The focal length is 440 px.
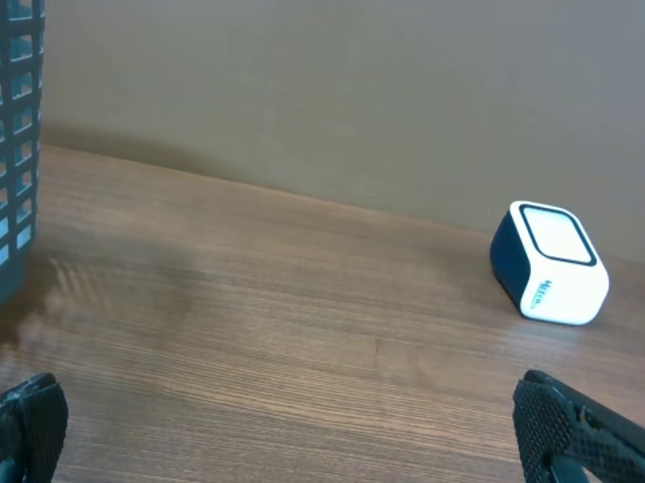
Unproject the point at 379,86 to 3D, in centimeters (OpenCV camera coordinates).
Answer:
(7.2, -19.9, 56.6)

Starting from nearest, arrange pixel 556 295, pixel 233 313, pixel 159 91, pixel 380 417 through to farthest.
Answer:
pixel 380 417 < pixel 233 313 < pixel 556 295 < pixel 159 91

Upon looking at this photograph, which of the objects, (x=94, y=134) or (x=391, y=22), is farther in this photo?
(x=94, y=134)

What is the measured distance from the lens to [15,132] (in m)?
0.269

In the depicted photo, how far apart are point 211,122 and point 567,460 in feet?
1.909

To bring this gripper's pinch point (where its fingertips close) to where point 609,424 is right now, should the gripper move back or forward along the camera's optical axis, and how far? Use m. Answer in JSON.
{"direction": "back", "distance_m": 0.024}

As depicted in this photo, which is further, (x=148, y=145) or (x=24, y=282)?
(x=148, y=145)

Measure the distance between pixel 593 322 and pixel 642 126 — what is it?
0.915 feet

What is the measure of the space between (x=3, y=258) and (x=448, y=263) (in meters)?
0.455

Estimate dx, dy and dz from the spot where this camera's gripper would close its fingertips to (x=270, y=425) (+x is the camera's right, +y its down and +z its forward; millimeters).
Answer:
(-27, 87, 189)

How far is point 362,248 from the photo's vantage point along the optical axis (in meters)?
0.528

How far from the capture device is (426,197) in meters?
0.641

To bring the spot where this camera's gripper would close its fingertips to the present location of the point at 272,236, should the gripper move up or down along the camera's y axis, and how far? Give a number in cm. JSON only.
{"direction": "up", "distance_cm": 3.9}

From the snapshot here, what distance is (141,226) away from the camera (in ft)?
1.507

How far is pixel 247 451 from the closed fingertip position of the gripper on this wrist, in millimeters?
198

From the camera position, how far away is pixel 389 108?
1.899ft

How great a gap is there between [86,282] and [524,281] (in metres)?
0.426

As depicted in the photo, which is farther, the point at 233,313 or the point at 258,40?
the point at 258,40

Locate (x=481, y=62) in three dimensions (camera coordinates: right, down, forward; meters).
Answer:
(0.196, -0.222, 0.551)

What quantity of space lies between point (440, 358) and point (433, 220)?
0.306 m

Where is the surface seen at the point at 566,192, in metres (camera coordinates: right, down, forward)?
(0.342, -0.069, 0.634)

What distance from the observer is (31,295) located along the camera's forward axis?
0.332 meters

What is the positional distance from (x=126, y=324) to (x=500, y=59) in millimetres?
518

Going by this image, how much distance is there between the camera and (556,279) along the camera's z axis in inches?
18.00

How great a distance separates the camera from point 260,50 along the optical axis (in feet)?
1.785

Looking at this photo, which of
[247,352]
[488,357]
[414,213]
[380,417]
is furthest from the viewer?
[414,213]

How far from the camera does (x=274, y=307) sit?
0.393m
